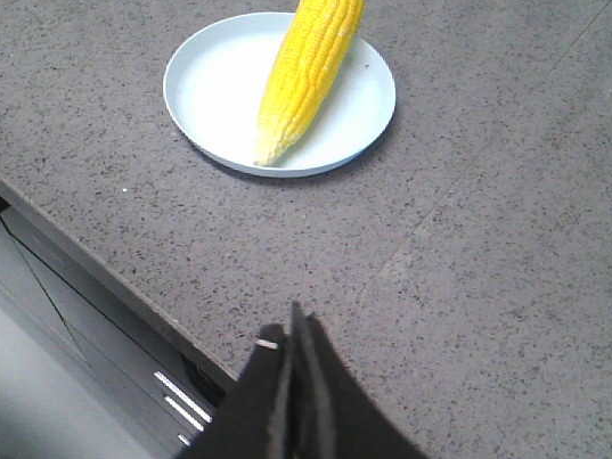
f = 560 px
Prompt: Compute the depth of pixel (492,43) in camera coordinates. Answer in centimetres.
Response: 53 cm

Prompt: closer one? pixel (454,334) / pixel (39,394)
Response: pixel (454,334)

Prompt: I'd like the distance from the camera to pixel (529,452). Answer in centimetres.
Response: 32 cm

Prompt: Is the camera more than 60 cm away from pixel (250,177)? Answer yes or no.
Response: no

Prompt: Distance of pixel (343,442) from the lens? Answer in centimetres.
Response: 7 cm

